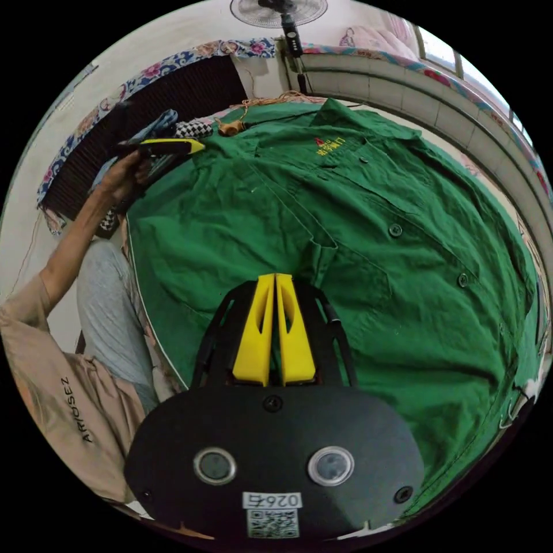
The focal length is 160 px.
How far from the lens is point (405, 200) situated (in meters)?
0.20

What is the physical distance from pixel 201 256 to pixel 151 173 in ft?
1.72

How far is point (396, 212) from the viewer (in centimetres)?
19.1

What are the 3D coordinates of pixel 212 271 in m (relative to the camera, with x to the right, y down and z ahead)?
(-0.092, -0.012, 0.210)

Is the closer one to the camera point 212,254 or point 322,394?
point 322,394

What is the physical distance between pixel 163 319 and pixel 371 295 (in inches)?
12.17

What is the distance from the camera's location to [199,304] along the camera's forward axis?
0.20 m

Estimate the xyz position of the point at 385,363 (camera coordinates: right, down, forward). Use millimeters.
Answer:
(124, 98, 152)

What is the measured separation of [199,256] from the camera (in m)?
0.22

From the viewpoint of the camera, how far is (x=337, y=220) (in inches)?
7.88

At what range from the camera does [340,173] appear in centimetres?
23.2

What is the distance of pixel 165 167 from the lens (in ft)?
1.35

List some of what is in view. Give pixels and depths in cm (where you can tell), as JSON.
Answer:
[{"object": "fan", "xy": [279, 11]}, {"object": "red-and-yellow chest emblem", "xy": [325, 147], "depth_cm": 26.2}, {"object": "shirt", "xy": [357, 219], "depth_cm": 19.6}]

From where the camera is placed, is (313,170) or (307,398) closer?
(307,398)

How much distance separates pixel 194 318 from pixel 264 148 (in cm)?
37.5

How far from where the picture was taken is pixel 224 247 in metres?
0.22

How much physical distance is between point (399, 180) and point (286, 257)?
257 millimetres
